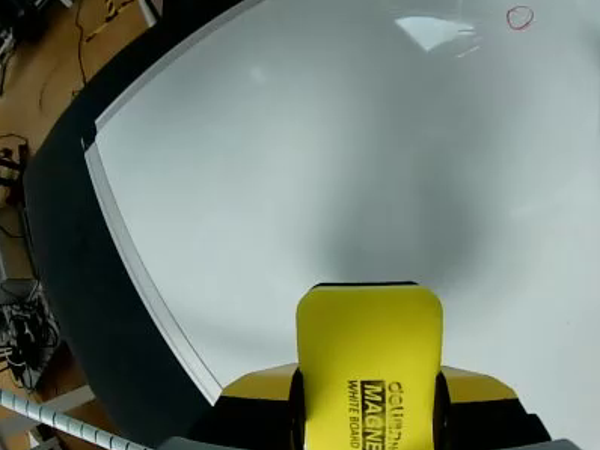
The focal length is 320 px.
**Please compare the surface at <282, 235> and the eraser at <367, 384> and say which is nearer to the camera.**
the eraser at <367, 384>

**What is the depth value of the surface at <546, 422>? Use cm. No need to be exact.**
15 cm

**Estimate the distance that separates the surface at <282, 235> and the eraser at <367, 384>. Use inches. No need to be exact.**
5 in

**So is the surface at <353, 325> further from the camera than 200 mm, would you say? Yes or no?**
no

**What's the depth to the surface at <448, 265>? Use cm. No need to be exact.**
18 cm

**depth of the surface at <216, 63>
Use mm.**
226 mm

